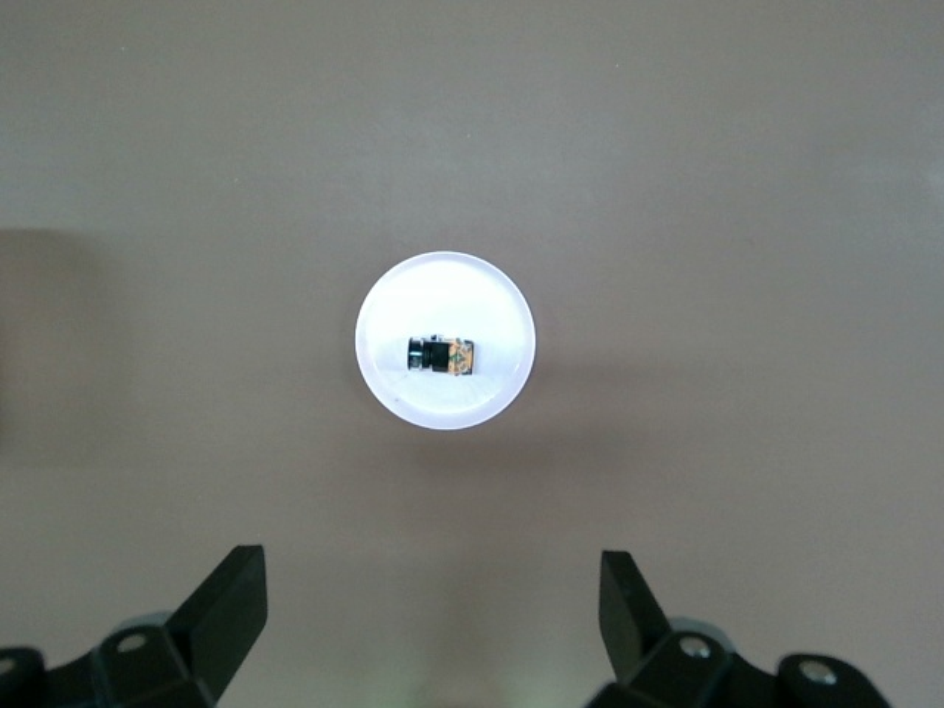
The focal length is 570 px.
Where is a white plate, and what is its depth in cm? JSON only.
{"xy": [447, 294], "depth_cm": 59.1}
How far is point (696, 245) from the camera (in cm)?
58.5
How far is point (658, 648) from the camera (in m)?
0.107
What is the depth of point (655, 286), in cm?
59.3
